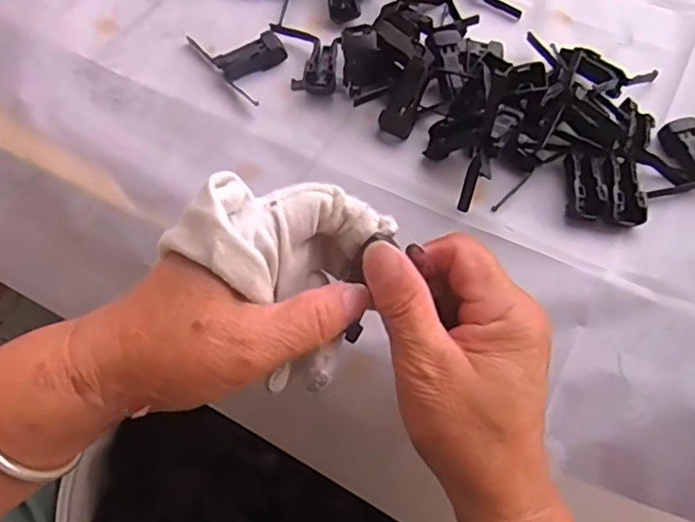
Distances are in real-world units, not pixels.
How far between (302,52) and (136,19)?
12.7 cm

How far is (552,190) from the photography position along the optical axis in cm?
35.8

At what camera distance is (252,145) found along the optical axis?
14.66 inches

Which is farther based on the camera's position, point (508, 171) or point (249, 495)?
point (249, 495)

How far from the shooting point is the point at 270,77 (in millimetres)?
398

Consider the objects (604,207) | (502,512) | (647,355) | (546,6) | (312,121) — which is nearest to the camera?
(502,512)

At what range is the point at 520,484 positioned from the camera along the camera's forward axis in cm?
22.1

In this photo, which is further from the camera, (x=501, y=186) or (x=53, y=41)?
(x=53, y=41)

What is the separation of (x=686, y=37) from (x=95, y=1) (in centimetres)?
42.5

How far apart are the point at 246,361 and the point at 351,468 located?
14.5 centimetres

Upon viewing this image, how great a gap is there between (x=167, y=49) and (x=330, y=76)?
12.1 centimetres

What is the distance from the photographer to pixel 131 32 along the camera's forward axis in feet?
1.364

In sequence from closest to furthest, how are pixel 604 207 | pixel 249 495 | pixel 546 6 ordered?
pixel 604 207 < pixel 546 6 < pixel 249 495

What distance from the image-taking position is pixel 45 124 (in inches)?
14.49

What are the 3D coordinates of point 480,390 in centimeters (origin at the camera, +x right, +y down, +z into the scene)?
(5.0, 4.9, 21.9)

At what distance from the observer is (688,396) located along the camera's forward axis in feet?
0.924

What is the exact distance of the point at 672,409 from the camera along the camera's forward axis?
28.0 centimetres

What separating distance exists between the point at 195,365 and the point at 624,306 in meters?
0.233

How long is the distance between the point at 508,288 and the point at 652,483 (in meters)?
0.132

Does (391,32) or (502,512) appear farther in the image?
(391,32)

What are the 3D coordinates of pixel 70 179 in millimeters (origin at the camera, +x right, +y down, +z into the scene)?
(-172, -50, 361)

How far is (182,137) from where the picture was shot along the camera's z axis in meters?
0.372

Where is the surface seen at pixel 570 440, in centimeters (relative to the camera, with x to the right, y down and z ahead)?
(10.9, 8.8, 28.5)
